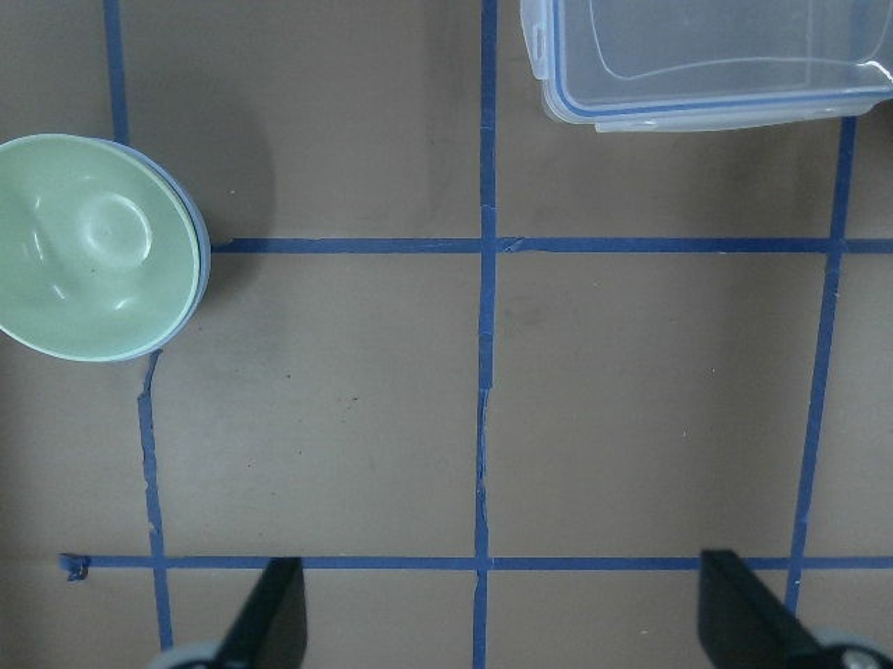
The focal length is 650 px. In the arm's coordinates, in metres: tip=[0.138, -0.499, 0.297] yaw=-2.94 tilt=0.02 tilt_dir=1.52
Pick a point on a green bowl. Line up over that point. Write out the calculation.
Green bowl: pixel (101, 268)
Spot straight below the gripper: (469, 358)
Gap right in the picture ~ -0.251 m
Gap up in the picture ~ 0.070 m
Picture right, in the arm's axes = (cos(yaw), sin(yaw)) = (cos(-2.94), sin(-2.94)) = (-0.980, -0.200)
Picture up, in the arm's axes = (-sin(yaw), cos(yaw)) = (0.200, -0.980)
Move = gap right * picture right + gap up * picture up = -0.251 * (-0.980, -0.200) + 0.070 * (0.200, -0.980) = (0.260, -0.018) m
Target = tip + move = (0.138, -0.499) + (0.260, -0.018) = (0.398, -0.517) m
Length of the move = sqrt(0.260**2 + (-0.018)**2) = 0.261 m
Lined up to begin with (within 0.02 m)? 0.261 >= 0.02, so no
